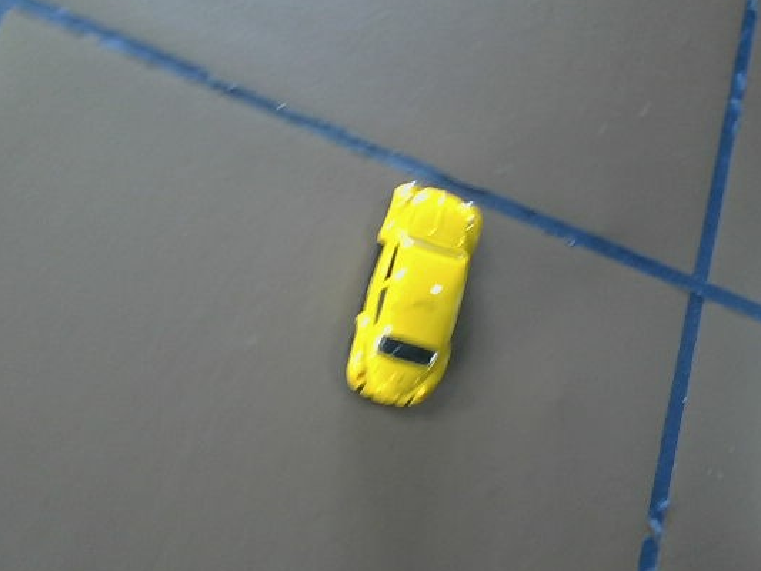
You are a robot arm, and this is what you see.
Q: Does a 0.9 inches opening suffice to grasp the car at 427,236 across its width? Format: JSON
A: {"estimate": false}
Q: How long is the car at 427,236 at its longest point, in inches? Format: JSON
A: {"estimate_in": 4.2}
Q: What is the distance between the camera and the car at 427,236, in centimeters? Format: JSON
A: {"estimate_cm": 31.6}
